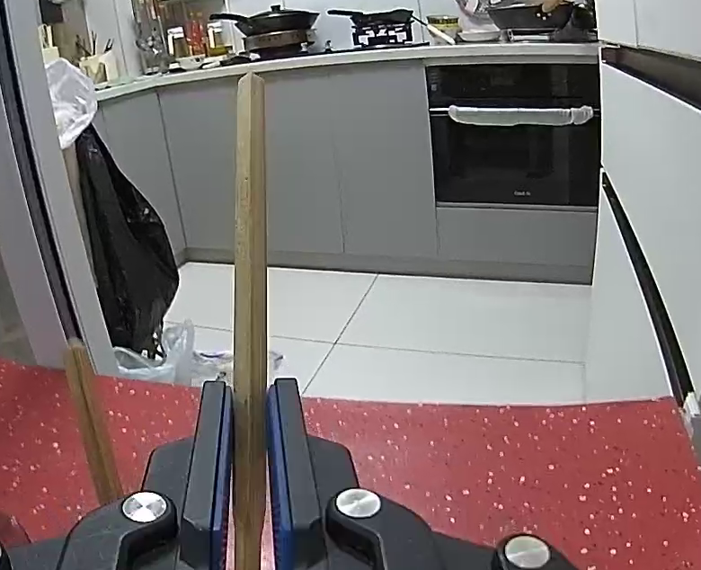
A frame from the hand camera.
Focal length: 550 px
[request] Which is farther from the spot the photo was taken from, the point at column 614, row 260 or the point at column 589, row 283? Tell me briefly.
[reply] Farther: the point at column 589, row 283
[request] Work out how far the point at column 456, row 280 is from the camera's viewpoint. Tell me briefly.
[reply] Its depth is about 1.95 m.
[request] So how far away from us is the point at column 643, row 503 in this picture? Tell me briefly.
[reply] Close to 0.32 m.
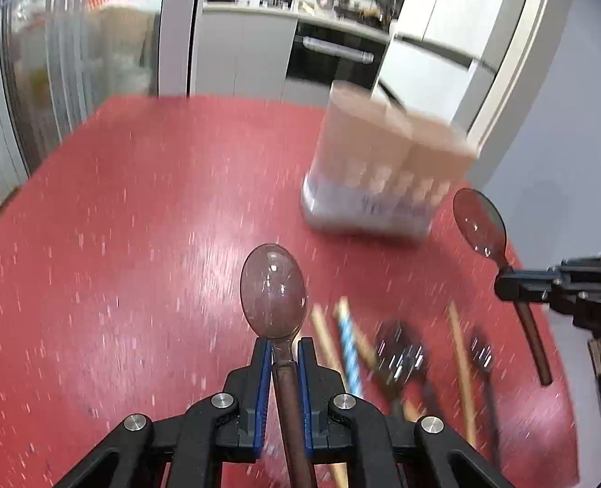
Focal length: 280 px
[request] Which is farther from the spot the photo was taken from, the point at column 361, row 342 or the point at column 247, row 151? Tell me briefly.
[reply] Farther: the point at column 247, row 151
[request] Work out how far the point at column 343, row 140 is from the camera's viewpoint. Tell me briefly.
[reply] Its depth is about 0.22 m.
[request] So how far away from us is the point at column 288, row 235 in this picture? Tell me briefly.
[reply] Close to 0.28 m.
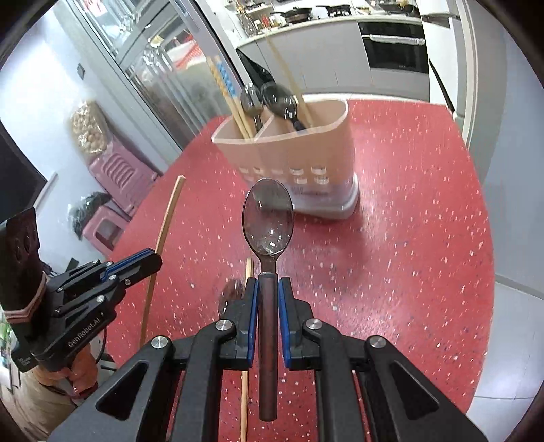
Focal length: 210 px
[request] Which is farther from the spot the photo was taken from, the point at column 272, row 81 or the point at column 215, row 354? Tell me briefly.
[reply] Farther: the point at column 272, row 81
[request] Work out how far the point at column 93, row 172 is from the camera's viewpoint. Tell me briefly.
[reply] Its depth is about 1.05 m.
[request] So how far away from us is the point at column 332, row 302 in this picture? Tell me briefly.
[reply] Close to 0.21 m.
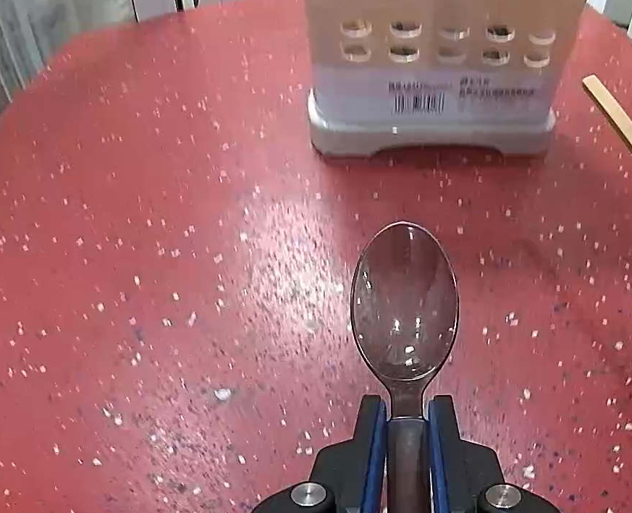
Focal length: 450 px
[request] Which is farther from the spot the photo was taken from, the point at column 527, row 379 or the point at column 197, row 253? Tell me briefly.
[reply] Farther: the point at column 197, row 253
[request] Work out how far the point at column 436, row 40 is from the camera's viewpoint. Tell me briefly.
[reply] Its depth is about 0.20 m.
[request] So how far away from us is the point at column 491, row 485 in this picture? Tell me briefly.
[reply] Close to 0.07 m.
